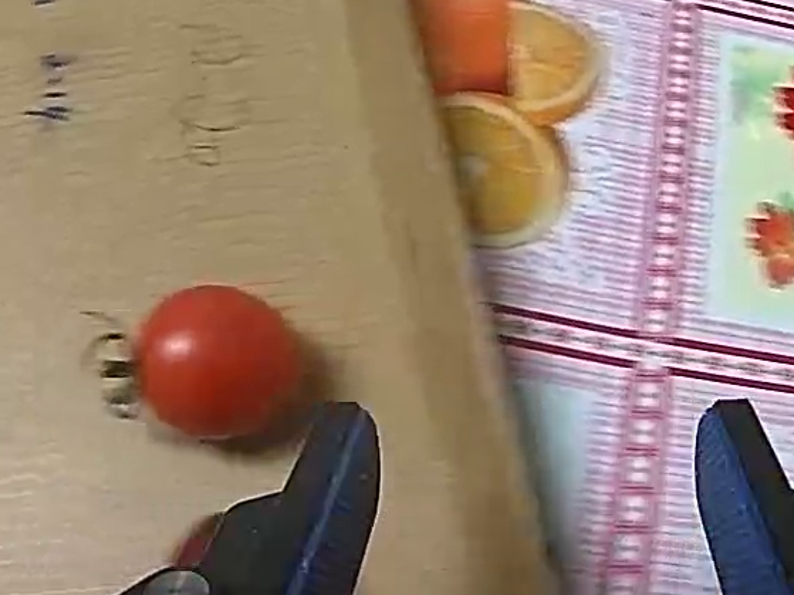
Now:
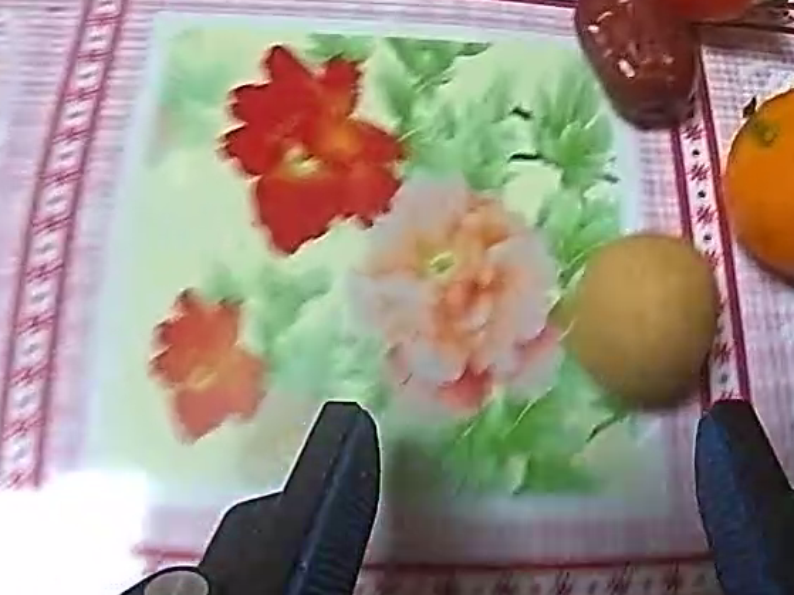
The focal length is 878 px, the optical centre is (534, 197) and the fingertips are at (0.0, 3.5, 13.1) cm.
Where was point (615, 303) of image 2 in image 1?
out of view
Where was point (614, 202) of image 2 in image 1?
out of view
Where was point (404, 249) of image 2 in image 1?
out of view
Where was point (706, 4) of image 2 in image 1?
out of view
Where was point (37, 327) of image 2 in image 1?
[672, 211]
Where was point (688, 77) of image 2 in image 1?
out of view
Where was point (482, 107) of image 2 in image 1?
out of view
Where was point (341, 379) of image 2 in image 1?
out of view
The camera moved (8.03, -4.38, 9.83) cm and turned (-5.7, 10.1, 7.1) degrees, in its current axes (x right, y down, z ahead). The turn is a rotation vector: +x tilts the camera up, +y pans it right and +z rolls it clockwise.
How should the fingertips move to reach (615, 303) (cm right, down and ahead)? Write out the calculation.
Match in image 1: out of view, so can't triangulate
Depth by eye ≈ 13.7 cm
Right of the camera = (x − centre x) × depth / focal length = (615 − 534) × 13.7 / 878 = 1.3 cm
Down from the camera = (y − centre y) × depth / focal length = (303 − 197) × 13.7 / 878 = 1.7 cm
Offset = (right, down, depth) − fingertips = (1.3, 1.7, 13.7) − (0.0, 3.5, 13.1) = (1.3, -1.8, 0.6) cm
Between the fingers? maybe
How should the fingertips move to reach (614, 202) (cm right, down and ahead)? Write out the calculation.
Match in image 1: out of view, so can't triangulate
Depth by eye ≈ 16.7 cm
Right of the camera = (x − centre x) × depth / focal length = (614 − 534) × 16.7 / 878 = 1.5 cm
Down from the camera = (y − centre y) × depth / focal length = (202 − 197) × 16.7 / 878 = 0.1 cm
Offset = (right, down, depth) − fingertips = (1.5, 0.1, 16.7) − (0.0, 3.5, 13.1) = (1.5, -3.4, 3.6) cm
Between the fingers? no
